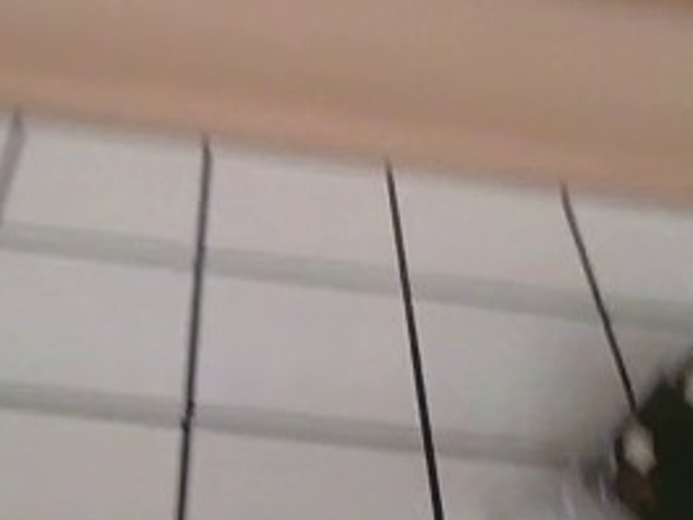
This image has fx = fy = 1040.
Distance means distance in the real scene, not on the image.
Quick check: how far is pixel column 542, row 61 from pixel column 330, row 314?
Answer: 21.0 cm.
hey which is further back, pixel column 600, row 6 or pixel column 330, row 314
Answer: Pixel column 600, row 6.
what is distance of pixel column 404, row 267 to the camera
Answer: 52.1 cm.
How long would a straight line from pixel column 600, row 6 to pixel column 375, row 171 be?
Answer: 14.6 cm.
